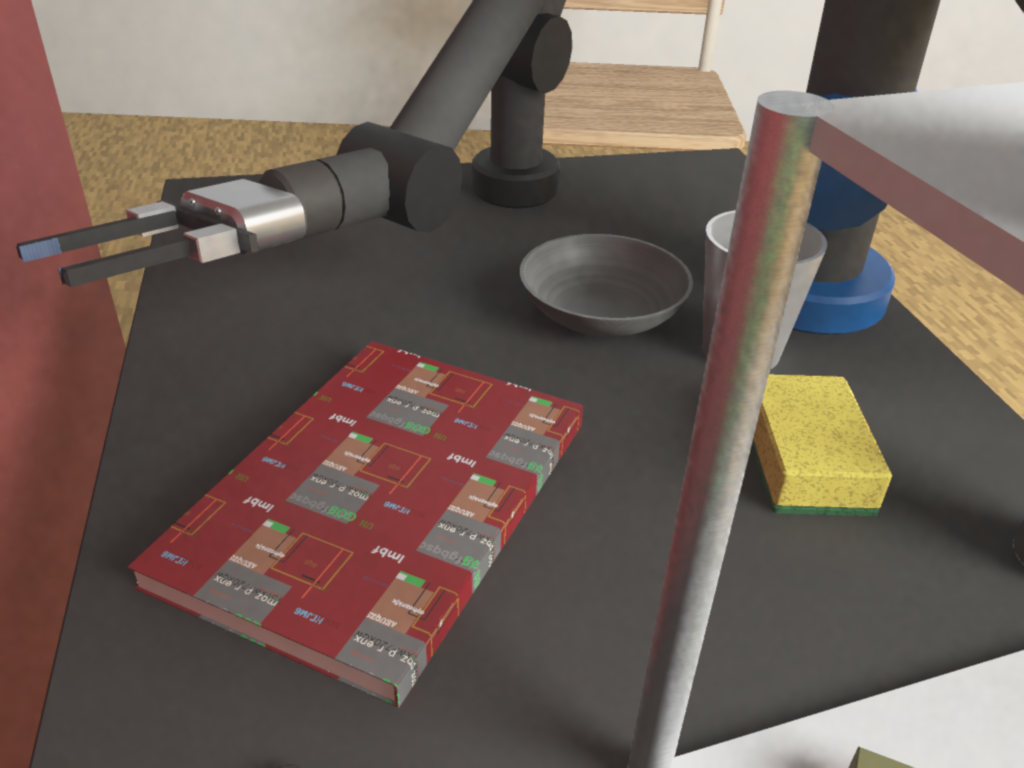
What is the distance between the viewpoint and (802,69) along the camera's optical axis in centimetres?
273.5

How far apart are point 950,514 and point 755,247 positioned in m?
0.400

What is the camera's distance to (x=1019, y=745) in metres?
0.427

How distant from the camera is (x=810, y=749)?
0.422m

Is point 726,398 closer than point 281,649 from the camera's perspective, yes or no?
Yes

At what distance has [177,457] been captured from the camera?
0.586m

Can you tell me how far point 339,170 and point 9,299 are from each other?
0.916 feet

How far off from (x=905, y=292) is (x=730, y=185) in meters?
1.362

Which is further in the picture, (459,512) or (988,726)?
(459,512)

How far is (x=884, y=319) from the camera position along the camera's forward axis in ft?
2.462

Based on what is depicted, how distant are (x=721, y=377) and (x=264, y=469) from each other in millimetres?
357

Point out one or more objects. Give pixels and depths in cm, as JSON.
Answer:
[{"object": "sponge", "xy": [817, 449], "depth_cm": 55.8}]

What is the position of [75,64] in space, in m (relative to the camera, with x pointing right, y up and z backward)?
(-1.361, 0.996, -2.803)

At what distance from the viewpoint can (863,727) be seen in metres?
0.433

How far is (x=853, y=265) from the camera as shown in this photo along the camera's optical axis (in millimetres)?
723

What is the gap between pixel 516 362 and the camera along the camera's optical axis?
68.4 centimetres

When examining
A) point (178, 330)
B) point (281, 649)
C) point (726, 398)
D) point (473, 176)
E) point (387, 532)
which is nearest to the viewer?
point (726, 398)

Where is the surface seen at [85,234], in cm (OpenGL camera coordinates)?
(-27.2, 9.5, -57.4)
